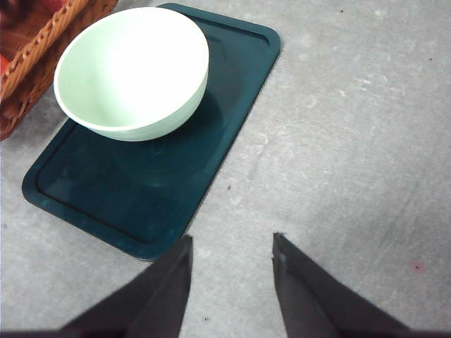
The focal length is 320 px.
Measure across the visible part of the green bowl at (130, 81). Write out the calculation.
Real size ~ 13.1 cm
Edge pixels: (55, 73), (207, 73)
Size in pixels = 207 - 55 = 152 px
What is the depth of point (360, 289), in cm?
24.0
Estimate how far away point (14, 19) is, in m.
0.377
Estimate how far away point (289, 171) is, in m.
0.285
